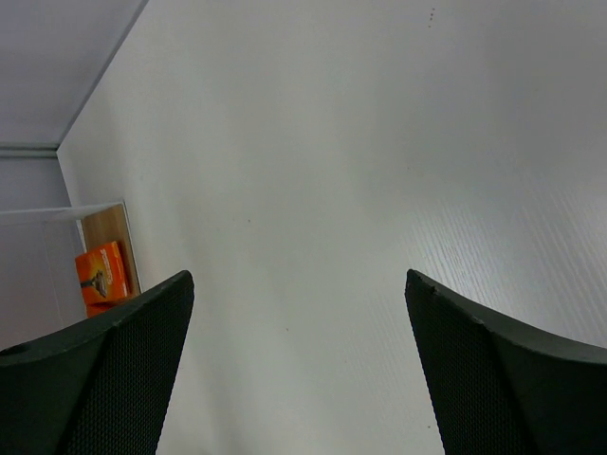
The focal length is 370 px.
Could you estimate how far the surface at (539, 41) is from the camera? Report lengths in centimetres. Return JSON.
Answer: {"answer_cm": 24.5}
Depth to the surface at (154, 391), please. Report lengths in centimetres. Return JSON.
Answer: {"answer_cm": 10.9}
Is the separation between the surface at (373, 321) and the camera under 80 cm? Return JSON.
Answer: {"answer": true}
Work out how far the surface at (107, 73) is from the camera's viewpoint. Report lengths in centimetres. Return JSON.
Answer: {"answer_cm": 63.2}
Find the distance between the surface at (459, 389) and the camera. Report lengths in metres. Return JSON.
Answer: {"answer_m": 0.099}
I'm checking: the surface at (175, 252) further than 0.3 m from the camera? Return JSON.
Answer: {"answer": true}
